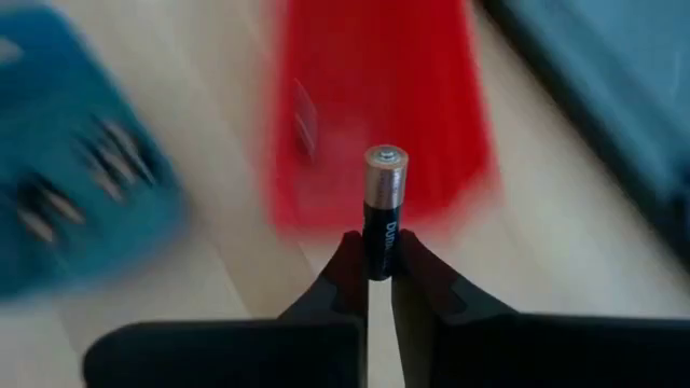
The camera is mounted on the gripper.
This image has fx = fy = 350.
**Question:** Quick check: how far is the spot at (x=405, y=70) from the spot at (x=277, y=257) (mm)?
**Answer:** Close to 182 mm.

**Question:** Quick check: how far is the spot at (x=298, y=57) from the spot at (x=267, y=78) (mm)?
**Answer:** Close to 30 mm.

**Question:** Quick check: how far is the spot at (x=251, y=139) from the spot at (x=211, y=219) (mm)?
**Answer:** Close to 64 mm.

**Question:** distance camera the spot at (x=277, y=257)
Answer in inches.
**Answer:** Roughly 9 in.

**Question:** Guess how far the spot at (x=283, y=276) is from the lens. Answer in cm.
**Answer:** Somewhere near 23 cm.

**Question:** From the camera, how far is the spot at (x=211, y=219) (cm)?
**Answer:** It's roughly 23 cm from the lens.

